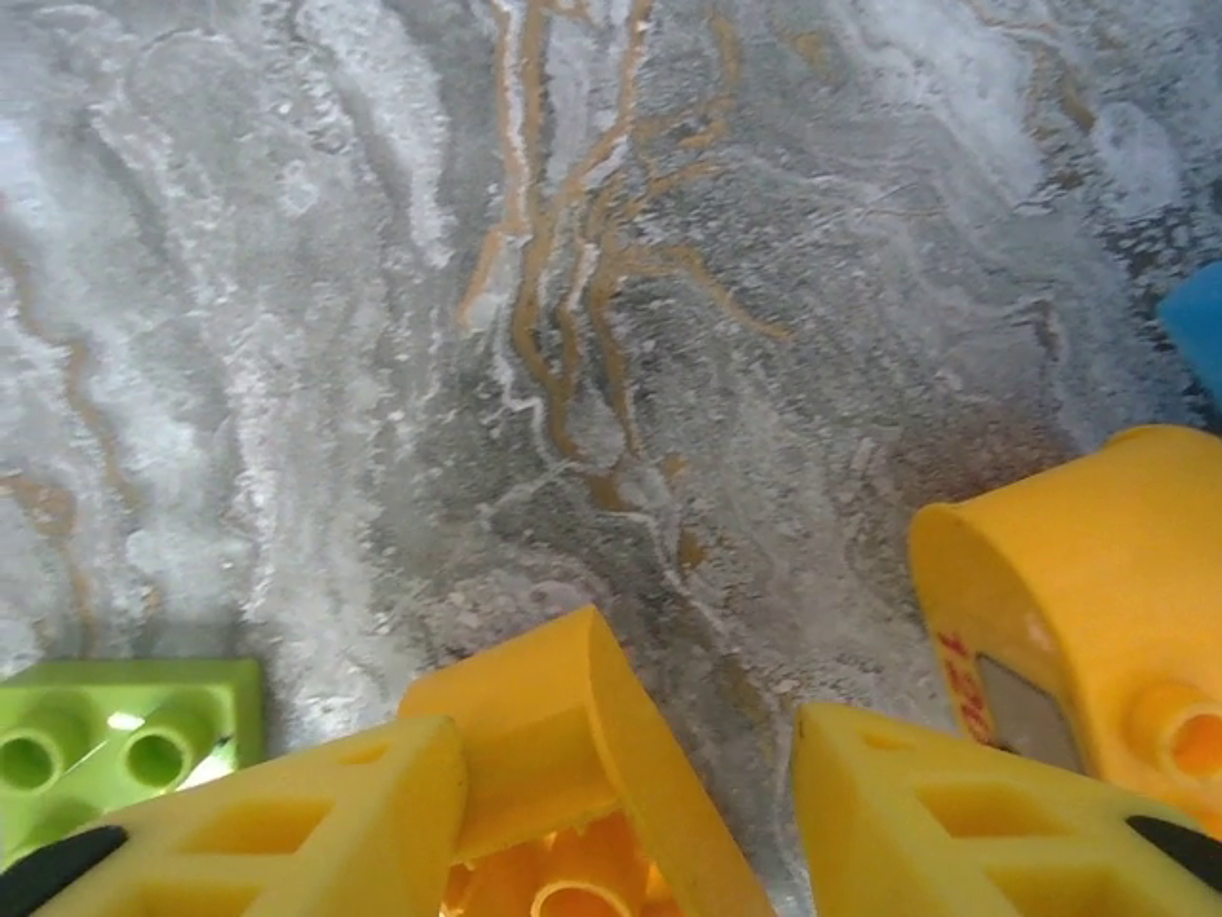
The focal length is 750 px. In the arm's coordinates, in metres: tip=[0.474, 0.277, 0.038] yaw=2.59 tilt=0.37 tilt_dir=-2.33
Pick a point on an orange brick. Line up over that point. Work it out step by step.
Orange brick: pixel (556, 747)
Where the gripper would land: (622, 741)
Offset right in the image ≈ -0.008 m
Offset up in the image ≈ 0.002 m
Image right, in the arm's axes = (cos(yaw), sin(yaw)) = (cos(2.59), sin(2.59)) = (-0.852, 0.524)
Image up, in the arm's axes = (-sin(yaw), cos(yaw)) = (-0.524, -0.852)
Move = offset right × image right + offset up × image up = -0.008 × (-0.852, 0.524) + 0.002 × (-0.524, -0.852) = (0.006, -0.006) m
Target = tip + move = (0.474, 0.277) + (0.006, -0.006) = (0.480, 0.271) m
Distance to move = √(0.006² + (-0.006)²) = 0.008 m
Lined up already (within 0.02 m)? 0.008 < 0.02, so yes
